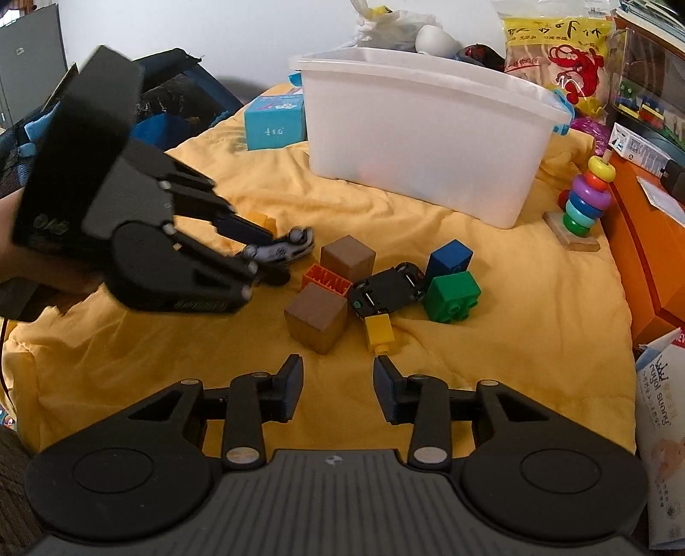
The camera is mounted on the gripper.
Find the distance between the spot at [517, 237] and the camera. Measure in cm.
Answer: About 28.1 centimetres.
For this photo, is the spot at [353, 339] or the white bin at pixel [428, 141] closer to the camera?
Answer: The spot at [353, 339].
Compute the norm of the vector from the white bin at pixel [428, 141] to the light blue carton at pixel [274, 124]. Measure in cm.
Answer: About 22.2 centimetres.
